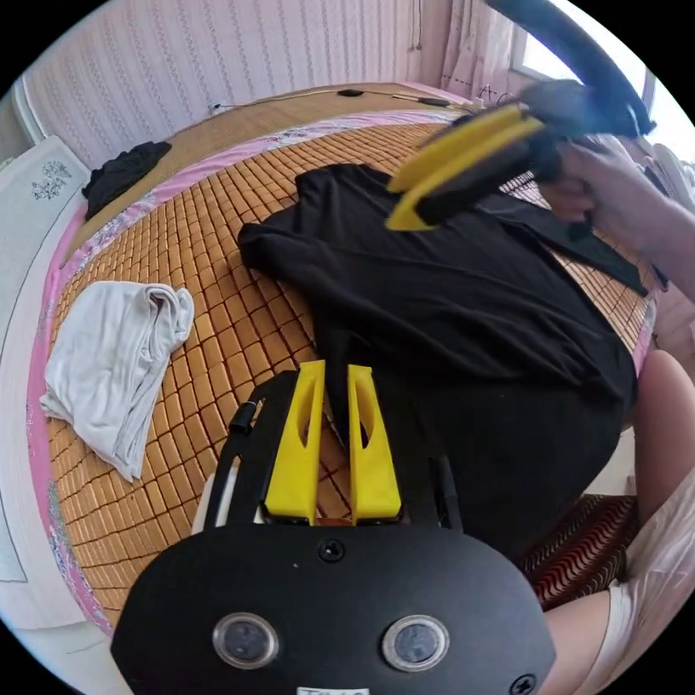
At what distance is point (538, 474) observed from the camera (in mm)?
219

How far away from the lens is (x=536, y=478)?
21.7cm

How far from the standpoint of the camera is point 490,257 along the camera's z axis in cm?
35.7

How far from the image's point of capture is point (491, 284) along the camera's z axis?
1.087 ft

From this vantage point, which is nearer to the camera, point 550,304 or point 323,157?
point 550,304

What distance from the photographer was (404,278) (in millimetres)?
334

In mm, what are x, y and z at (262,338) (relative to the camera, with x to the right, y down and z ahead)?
(-115, -13, 314)

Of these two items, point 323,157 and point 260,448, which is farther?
point 323,157

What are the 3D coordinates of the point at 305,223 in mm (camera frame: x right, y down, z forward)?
(-72, -218, 388)

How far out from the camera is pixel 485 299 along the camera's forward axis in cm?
31.9

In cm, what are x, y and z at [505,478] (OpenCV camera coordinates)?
(18.8, 15.0, 22.1)

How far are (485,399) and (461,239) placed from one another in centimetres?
27.8

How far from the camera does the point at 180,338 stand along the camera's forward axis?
30.8cm

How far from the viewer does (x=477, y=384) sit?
0.882 feet

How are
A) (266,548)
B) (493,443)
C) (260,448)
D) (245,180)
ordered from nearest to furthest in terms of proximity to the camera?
(266,548)
(260,448)
(493,443)
(245,180)

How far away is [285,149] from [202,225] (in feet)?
1.27

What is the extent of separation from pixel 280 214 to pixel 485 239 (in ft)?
1.26

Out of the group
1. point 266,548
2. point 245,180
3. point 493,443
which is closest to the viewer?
point 266,548

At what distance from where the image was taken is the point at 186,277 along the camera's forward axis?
37.3cm

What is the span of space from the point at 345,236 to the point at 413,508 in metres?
0.39

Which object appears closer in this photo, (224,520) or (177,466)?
(224,520)

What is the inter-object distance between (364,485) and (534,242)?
0.56 metres

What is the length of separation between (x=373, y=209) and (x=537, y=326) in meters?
0.35
